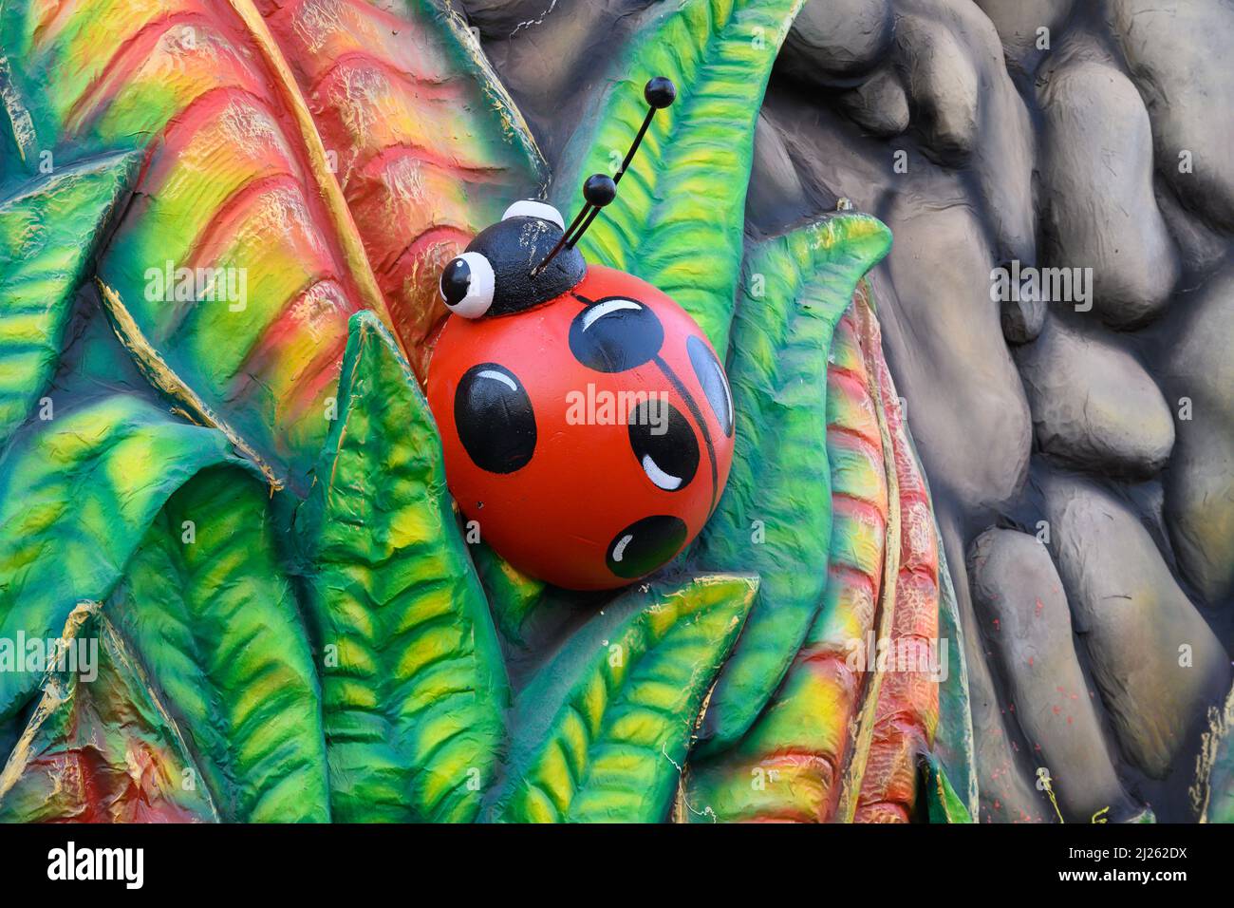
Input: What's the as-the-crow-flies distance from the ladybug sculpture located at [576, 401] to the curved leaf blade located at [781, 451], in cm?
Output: 30.2 cm.
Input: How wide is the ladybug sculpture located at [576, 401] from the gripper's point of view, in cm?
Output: 22.2 cm.
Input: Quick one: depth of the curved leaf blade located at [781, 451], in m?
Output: 1.994 m.
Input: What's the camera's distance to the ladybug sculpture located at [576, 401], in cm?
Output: 174.9 cm.
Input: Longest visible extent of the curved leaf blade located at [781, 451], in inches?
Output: 17.9 in.
